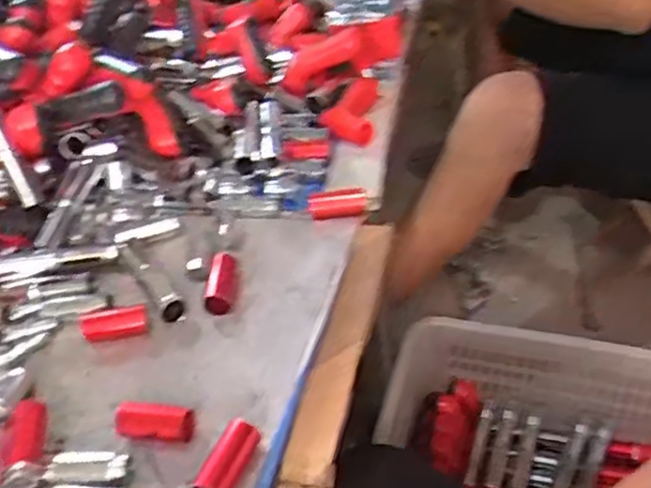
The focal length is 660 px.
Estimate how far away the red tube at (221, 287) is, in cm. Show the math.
Edges: (226, 252), (216, 315)
Actual span: about 6.5 cm
Apparent span = sqrt((226 - 216)^2 + (315 - 252)^2) = 64 px
Distance = focal length * actual span / apparent span = 660 * 6.5 / 64 = 67.0 cm
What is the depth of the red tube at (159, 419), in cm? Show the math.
Edges: (114, 418), (195, 425)
Actual span: about 6.7 cm
Apparent span = sqrt((195 - 114)^2 + (425 - 418)^2) = 81 px
Distance = focal length * actual span / apparent span = 660 * 6.7 / 81 = 54.6 cm
